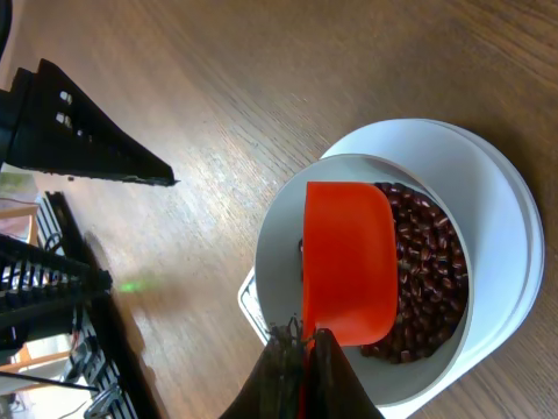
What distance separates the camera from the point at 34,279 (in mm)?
244

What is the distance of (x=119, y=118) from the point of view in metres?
0.506

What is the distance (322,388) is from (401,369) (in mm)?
146

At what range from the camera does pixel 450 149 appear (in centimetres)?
19.1

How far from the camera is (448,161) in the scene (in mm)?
191

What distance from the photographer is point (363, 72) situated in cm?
26.9

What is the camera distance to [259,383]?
6.5 centimetres

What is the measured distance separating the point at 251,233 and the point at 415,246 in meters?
0.179

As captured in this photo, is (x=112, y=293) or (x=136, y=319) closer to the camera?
(x=136, y=319)

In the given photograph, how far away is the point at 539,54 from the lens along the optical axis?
19.5 centimetres

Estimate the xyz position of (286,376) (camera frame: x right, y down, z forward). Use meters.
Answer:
(0.002, 0.030, 0.068)

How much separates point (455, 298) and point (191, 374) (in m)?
0.320

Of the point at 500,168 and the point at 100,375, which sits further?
the point at 100,375

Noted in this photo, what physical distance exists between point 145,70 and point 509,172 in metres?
0.421

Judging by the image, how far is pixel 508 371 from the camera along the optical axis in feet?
0.673

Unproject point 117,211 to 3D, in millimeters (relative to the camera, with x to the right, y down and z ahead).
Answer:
(-209, 2, 510)

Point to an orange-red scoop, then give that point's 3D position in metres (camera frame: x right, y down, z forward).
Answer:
(347,262), at (0.022, 0.017, 0.117)

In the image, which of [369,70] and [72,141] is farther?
[369,70]
